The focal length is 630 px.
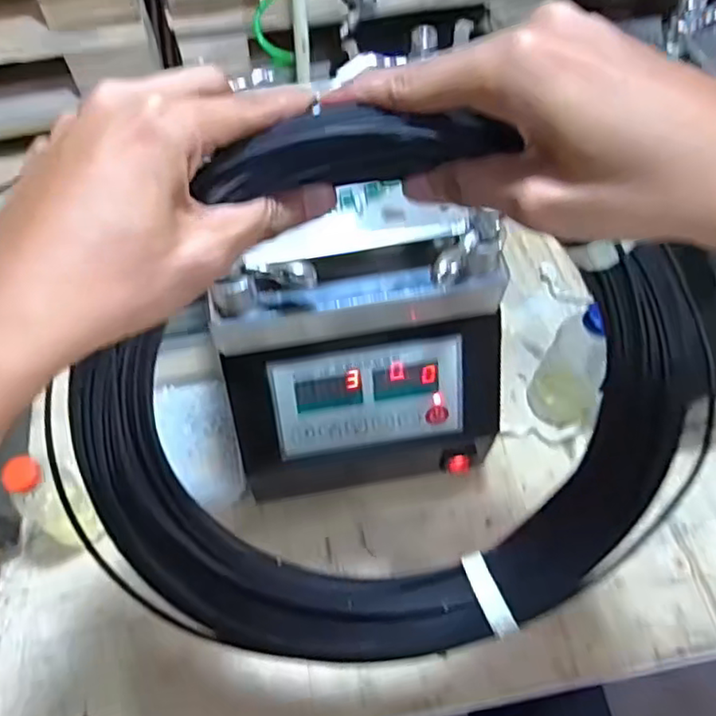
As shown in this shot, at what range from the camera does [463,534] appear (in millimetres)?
598

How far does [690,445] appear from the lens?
640 mm

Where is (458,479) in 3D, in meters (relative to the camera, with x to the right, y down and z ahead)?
(0.095, 0.118, 0.617)

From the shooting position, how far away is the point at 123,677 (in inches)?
21.11

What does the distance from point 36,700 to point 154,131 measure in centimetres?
52.0

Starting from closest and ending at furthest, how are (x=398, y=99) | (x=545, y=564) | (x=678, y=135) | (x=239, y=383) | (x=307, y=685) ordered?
(x=678, y=135) < (x=398, y=99) < (x=545, y=564) < (x=239, y=383) < (x=307, y=685)

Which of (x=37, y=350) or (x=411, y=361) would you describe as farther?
(x=411, y=361)

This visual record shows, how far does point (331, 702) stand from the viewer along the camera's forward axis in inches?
20.73

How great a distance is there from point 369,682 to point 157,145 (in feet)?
1.570

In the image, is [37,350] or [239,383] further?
[239,383]

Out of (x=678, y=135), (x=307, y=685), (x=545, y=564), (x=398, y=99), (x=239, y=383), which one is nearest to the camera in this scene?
(x=678, y=135)

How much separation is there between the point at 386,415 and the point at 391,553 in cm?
15.4

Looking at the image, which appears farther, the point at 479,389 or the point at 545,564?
the point at 479,389

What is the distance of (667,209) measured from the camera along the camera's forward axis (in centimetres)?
21.4

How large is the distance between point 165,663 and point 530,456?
38.8 centimetres

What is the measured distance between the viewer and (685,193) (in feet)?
0.686

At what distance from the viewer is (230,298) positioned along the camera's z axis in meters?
0.428

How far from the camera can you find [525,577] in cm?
36.7

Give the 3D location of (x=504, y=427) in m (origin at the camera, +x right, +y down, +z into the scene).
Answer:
(0.148, 0.071, 0.652)

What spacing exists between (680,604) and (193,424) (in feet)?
1.585

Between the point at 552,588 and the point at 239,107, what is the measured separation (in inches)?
11.79

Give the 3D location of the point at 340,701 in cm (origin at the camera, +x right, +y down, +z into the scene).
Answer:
(-1.6, 28.7, 52.7)

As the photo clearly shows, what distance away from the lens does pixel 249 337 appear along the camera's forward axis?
451mm
